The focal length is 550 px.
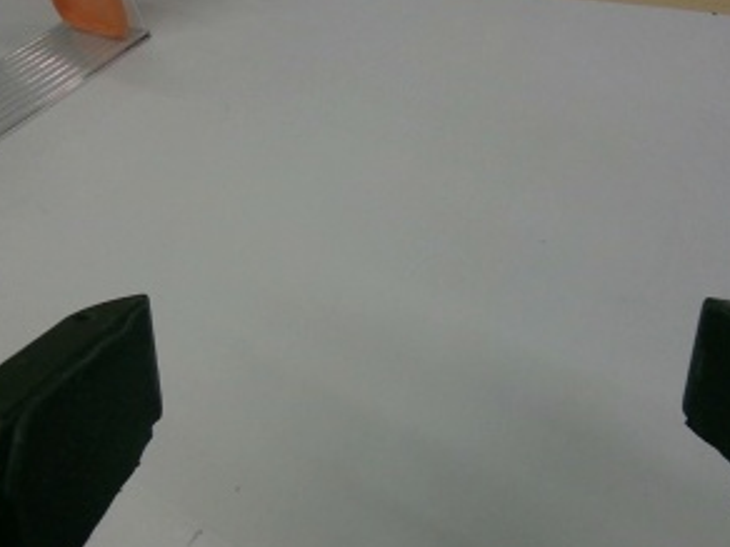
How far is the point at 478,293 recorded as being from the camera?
0.721 feet

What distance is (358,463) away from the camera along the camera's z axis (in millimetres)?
183

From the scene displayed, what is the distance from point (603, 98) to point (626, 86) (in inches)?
0.64

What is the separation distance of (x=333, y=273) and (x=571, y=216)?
0.107 m

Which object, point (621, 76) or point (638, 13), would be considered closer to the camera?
point (621, 76)

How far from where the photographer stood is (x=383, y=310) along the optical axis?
221mm

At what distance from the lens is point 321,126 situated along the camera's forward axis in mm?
306

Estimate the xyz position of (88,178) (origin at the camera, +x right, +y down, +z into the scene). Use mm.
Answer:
(-154, -53, 304)

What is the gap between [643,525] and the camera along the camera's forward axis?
0.159 meters

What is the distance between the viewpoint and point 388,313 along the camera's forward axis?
0.720 ft

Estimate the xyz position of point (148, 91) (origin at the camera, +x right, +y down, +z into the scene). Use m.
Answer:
(-0.141, -0.119, 0.356)

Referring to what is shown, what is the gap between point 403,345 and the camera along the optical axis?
0.209m

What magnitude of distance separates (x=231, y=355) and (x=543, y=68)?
23.6 cm

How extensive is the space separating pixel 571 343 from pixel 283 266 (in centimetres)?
12.4

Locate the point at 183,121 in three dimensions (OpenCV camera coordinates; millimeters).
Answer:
(-109, -92, 328)

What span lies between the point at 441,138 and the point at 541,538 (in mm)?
194

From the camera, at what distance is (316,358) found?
0.211 meters

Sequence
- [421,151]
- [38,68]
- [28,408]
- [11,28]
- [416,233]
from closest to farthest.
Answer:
[28,408] < [416,233] < [421,151] < [38,68] < [11,28]

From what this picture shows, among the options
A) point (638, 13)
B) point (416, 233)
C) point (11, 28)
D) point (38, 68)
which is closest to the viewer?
point (416, 233)

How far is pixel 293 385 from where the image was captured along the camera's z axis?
0.671ft

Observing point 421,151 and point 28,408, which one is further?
point 421,151

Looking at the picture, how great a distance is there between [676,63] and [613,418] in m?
0.220

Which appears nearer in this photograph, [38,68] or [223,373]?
[223,373]
